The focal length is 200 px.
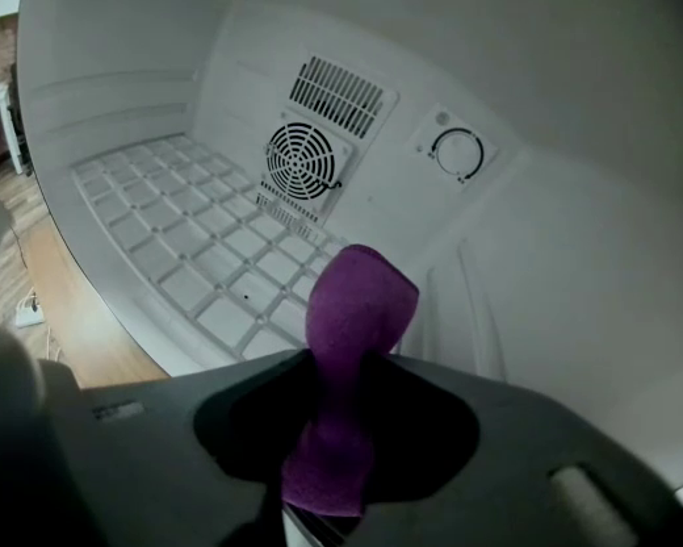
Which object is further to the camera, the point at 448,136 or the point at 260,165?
the point at 260,165

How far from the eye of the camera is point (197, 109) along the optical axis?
16.9cm

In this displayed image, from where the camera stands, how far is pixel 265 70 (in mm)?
132

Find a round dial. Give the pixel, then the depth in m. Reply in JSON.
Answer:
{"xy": [457, 155], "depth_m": 0.135}

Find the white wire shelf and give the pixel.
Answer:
(175,237)

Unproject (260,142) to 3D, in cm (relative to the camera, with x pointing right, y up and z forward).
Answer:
(-9.1, 14.4, 18.4)

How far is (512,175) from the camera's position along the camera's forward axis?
0.122 m

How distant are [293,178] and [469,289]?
0.191 metres

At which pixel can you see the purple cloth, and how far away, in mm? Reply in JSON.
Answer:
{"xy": [348, 355], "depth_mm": 102}

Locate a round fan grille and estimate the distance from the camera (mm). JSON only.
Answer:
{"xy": [304, 161], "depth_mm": 172}

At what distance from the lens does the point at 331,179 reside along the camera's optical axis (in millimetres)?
180

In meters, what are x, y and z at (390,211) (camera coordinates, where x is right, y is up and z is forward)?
(0.049, 0.062, 0.188)

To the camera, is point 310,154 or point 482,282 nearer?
point 482,282

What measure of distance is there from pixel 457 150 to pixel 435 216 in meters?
0.063

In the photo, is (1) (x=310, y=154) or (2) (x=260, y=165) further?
(2) (x=260, y=165)

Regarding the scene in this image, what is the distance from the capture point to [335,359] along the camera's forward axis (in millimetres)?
102

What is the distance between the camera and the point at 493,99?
9.3 cm

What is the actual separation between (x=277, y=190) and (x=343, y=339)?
0.181 metres

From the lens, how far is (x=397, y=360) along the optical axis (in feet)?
0.274

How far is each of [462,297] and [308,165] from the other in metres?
0.179

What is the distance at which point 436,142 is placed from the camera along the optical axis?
0.135 m
